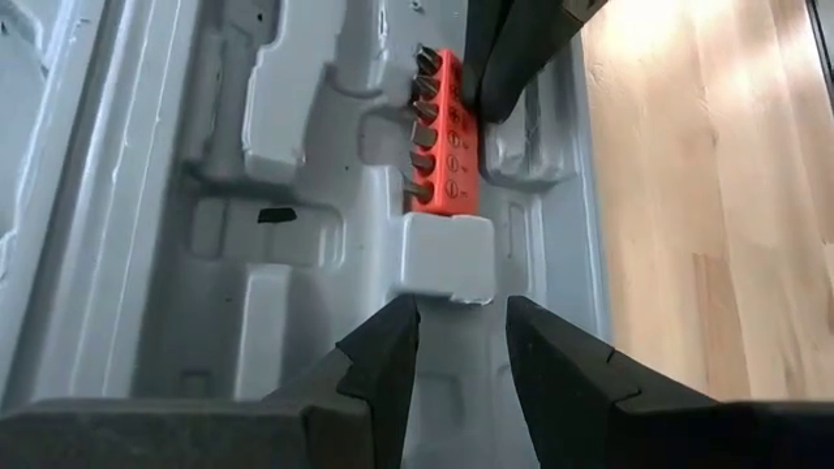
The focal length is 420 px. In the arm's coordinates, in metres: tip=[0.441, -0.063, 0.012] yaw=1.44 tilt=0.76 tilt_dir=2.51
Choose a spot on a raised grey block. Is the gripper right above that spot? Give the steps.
Raised grey block: at (447, 254)
Spot straight below the gripper: (439, 316)
Gap right in the image ≈ -0.003 m
Gap up in the image ≈ 0.015 m
Image right, in the arm's axes = (cos(yaw), sin(yaw)) = (cos(1.44), sin(1.44)) = (0.130, 0.991)
Image up, in the arm's axes = (-sin(yaw), cos(yaw)) = (-0.991, 0.130)
Move = gap right × image right + gap up × image up = -0.003 × (0.130, 0.991) + 0.015 × (-0.991, 0.130) = (-0.015, -0.001) m
Goal = tip + move = (0.441, -0.063) + (-0.015, -0.001) = (0.426, -0.064) m
Length of the move = √((-0.015)² + (-0.001)²) = 0.015 m
Lined up (within 0.02 m)? 0.015 < 0.02, so yes
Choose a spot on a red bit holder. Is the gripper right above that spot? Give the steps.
Red bit holder: at (448, 143)
Spot straight below the gripper: (439, 316)
Gap right in the image ≈ -0.001 m
Gap up in the image ≈ 0.048 m
Image right, in the arm's axes = (cos(yaw), sin(yaw)) = (cos(1.44), sin(1.44)) = (0.130, 0.991)
Image up, in the arm's axes = (-sin(yaw), cos(yaw)) = (-0.991, 0.130)
Move = gap right × image right + gap up × image up = -0.001 × (0.130, 0.991) + 0.048 × (-0.991, 0.130) = (-0.048, 0.005) m
Goal = tip + move = (0.441, -0.063) + (-0.048, 0.005) = (0.393, -0.058) m
Length of the move = √((-0.048)² + 0.005²) = 0.048 m
Lined up (within 0.02 m)? 0.048 ≥ 0.02, so no
